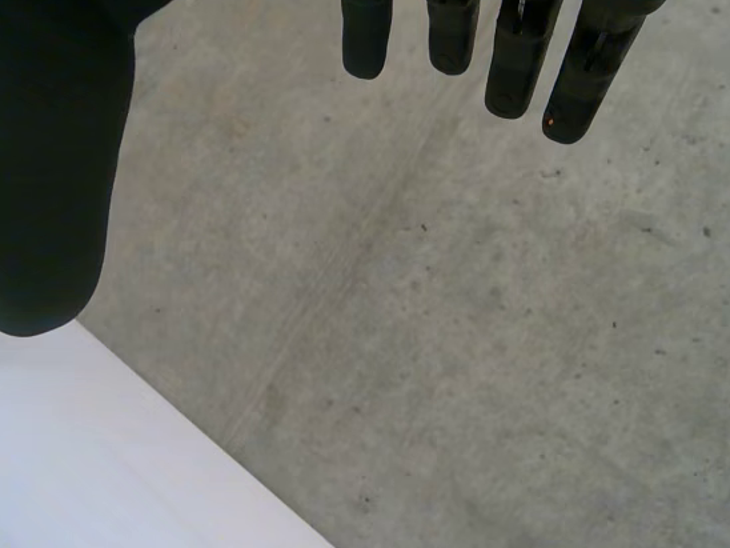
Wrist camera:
Looking through the camera, pixel column 392, row 286 is about 72.2 centimeters away.
The depth of pixel column 323, row 263 is 75.2 centimeters.
Of pixel column 662, row 370 and pixel column 31, row 491, the more distant from the viewpoint is pixel column 662, row 370.
